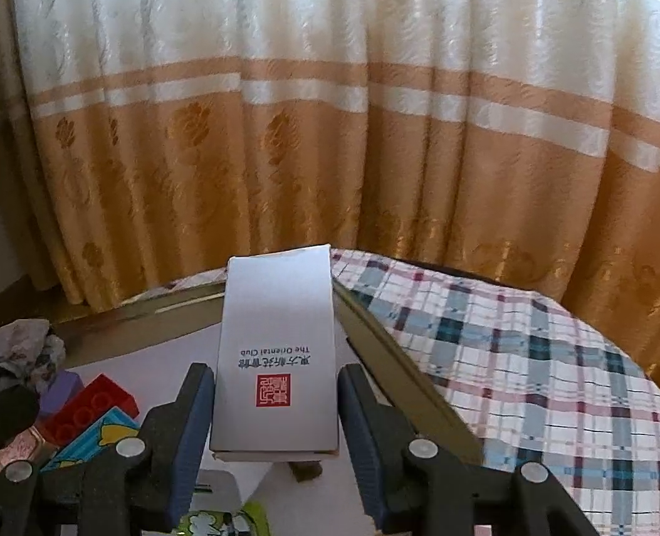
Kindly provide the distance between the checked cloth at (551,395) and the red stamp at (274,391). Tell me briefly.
About 23.9 cm.
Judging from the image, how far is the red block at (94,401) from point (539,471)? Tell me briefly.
About 22.7 cm apart.
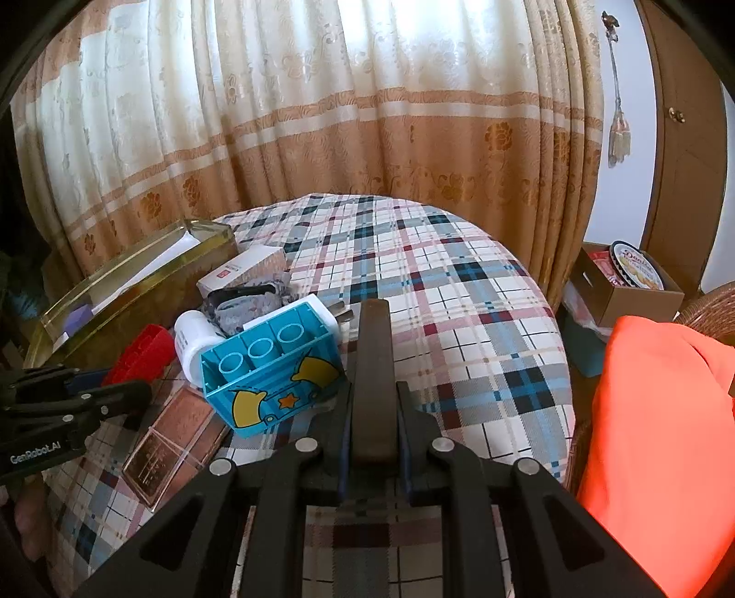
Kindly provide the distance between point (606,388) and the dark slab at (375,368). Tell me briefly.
About 30.4 cm.
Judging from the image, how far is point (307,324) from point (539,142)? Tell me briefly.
About 67.0 cm apart.
